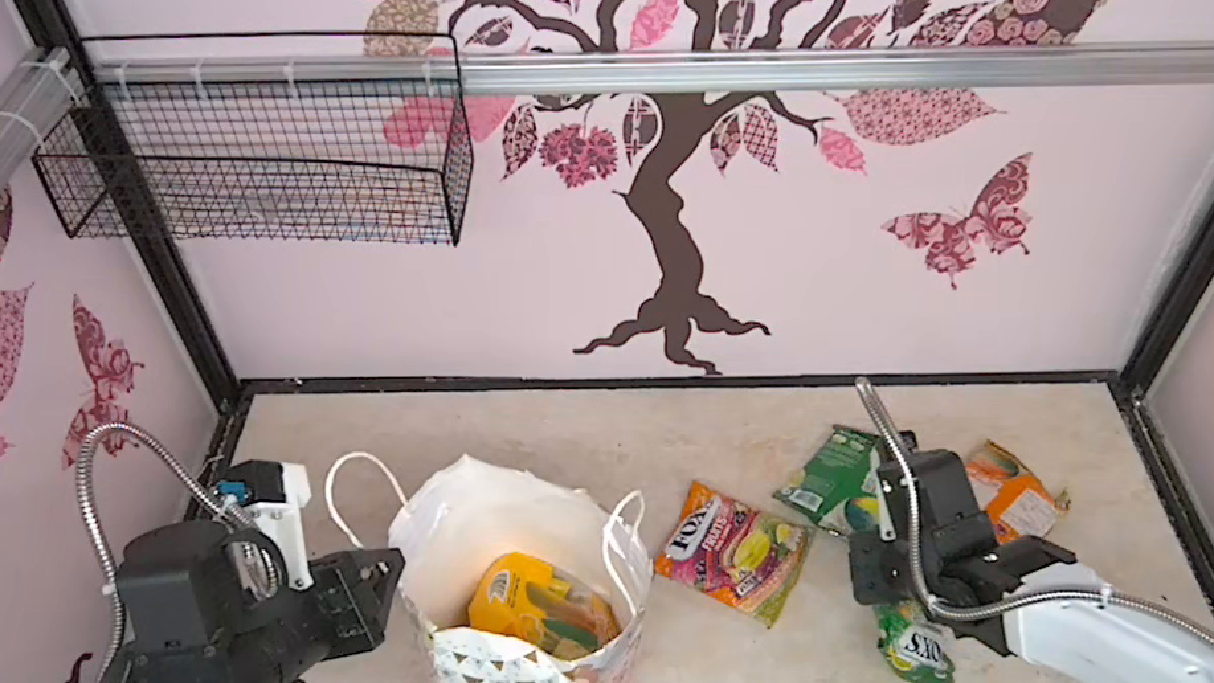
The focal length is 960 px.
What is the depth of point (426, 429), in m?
1.187
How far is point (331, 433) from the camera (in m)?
1.187
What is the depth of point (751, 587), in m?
1.014
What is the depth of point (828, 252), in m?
1.156
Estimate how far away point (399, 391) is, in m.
1.248
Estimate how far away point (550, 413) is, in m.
1.212
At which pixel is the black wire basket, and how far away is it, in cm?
(372, 129), 95.6 cm
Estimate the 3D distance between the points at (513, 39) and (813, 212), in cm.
38.5
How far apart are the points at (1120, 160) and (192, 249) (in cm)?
106.5
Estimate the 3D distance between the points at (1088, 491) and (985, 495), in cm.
13.4
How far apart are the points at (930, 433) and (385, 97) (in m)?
0.736
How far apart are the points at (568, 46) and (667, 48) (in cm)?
9.7
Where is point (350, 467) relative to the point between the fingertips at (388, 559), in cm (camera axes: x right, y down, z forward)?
-1.4, -7.1, -5.2
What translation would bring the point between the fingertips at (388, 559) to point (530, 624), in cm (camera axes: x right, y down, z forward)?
9.6, 6.9, 12.0
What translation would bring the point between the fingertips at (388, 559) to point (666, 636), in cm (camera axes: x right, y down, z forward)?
22.3, 10.5, 26.3
